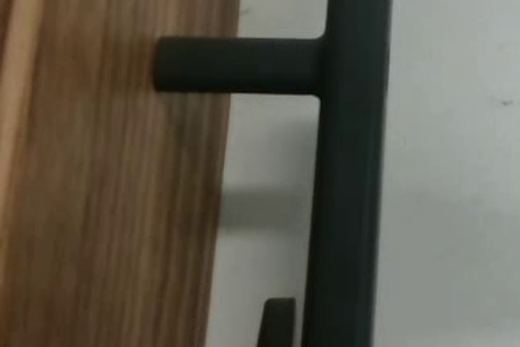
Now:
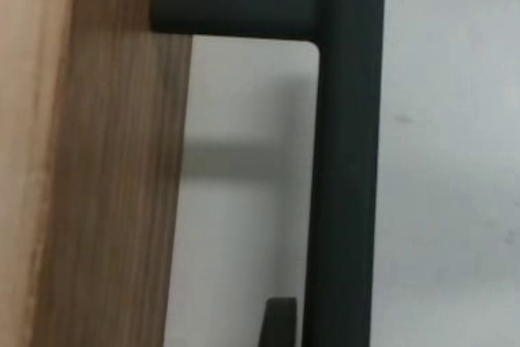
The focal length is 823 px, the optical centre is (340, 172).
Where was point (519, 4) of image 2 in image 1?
out of view
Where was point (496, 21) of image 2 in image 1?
out of view
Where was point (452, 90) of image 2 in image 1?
out of view
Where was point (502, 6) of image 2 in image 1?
out of view
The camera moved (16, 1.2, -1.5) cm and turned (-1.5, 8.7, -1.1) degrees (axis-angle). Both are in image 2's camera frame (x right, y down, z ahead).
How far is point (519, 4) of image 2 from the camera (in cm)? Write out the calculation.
In image 1: out of view, so can't triangulate
Depth by eye ~ 27.7 cm
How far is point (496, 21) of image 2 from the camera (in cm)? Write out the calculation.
In image 1: out of view, so can't triangulate
Depth by eye ~ 27.5 cm
